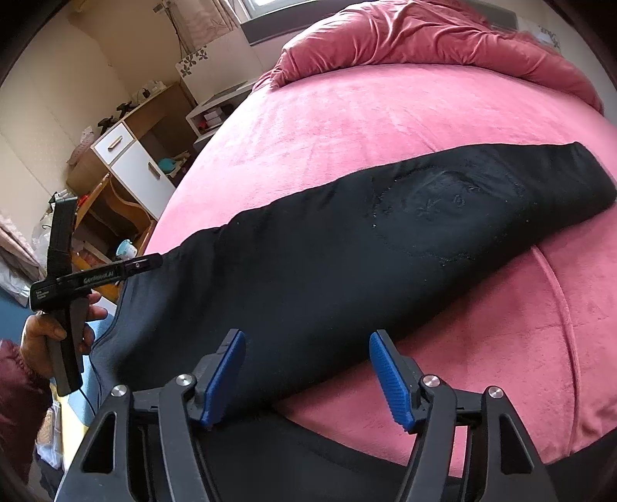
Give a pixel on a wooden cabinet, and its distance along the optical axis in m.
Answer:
[130,162], 1.029 m

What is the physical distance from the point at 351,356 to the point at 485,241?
124 mm

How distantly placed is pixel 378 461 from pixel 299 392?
0.077m

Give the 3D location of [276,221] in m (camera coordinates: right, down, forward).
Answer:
(-0.029, -0.046, 0.220)

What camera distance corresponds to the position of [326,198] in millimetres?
218

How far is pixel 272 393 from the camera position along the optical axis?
15.2 cm

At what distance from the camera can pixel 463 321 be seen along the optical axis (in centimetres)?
15.0

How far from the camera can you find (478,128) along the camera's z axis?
0.856ft

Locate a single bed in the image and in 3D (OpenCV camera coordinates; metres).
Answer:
(443, 115), at (0.238, -0.270, 0.301)

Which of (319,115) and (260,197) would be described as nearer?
(260,197)

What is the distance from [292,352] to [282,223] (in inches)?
4.64

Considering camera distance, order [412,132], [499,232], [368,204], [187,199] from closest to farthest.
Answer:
[499,232]
[368,204]
[412,132]
[187,199]

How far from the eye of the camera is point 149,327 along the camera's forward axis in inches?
8.48

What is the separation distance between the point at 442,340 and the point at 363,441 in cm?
9.3

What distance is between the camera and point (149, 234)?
45.62 inches

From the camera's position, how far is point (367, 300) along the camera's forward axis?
0.482 ft

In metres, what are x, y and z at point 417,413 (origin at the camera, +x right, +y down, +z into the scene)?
(0.036, 0.047, 0.061)

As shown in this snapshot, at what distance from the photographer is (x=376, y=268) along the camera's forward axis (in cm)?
15.5

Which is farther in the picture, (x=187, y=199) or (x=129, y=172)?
(x=129, y=172)
